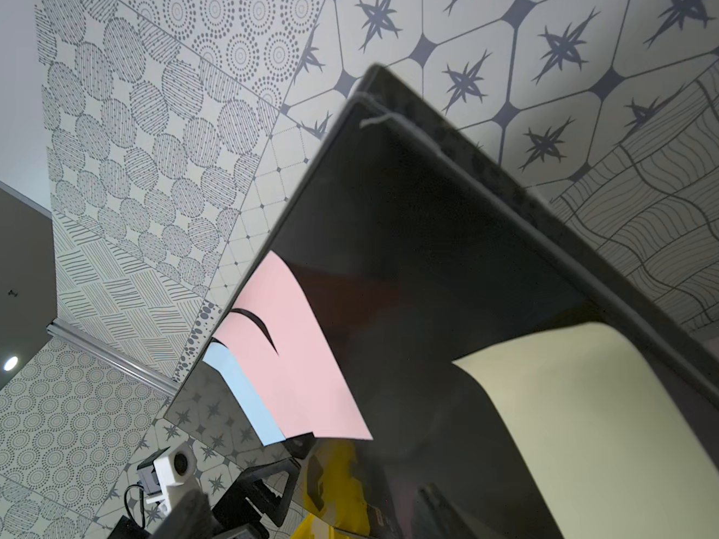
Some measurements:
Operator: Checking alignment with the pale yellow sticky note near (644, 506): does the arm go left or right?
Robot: Right.
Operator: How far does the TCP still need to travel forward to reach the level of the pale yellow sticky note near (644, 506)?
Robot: About 0.8 centimeters.
